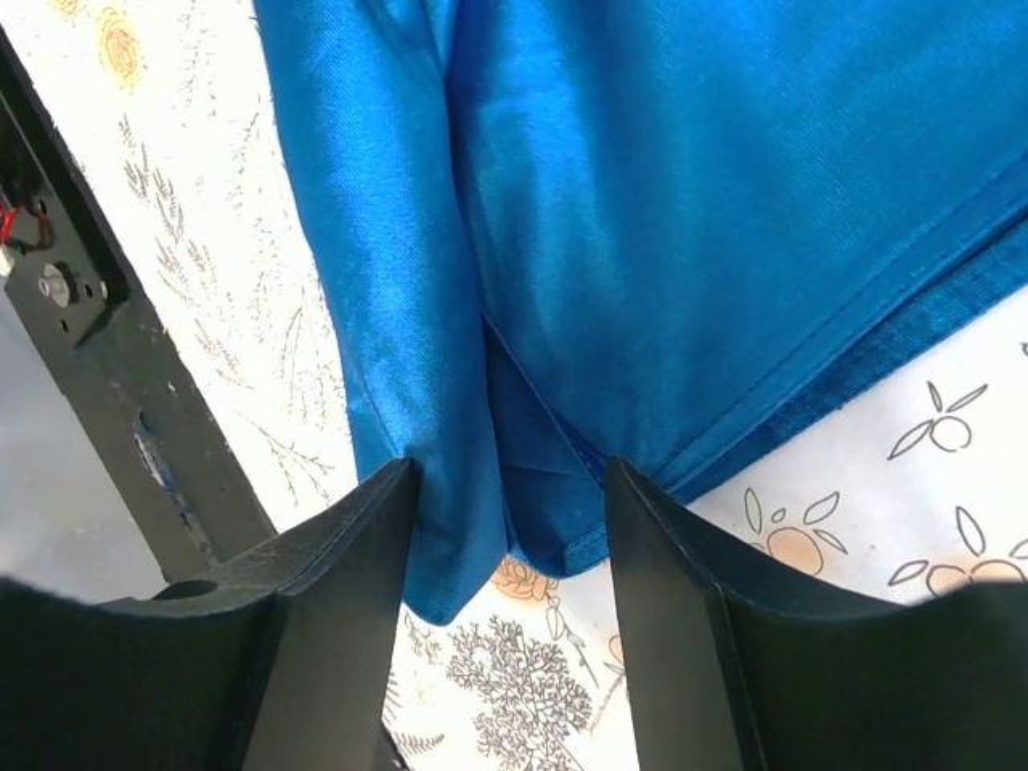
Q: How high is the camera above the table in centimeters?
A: Around 13.2 cm
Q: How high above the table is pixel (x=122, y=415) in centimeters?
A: Around 0.0 cm
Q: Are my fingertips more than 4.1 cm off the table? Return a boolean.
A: False
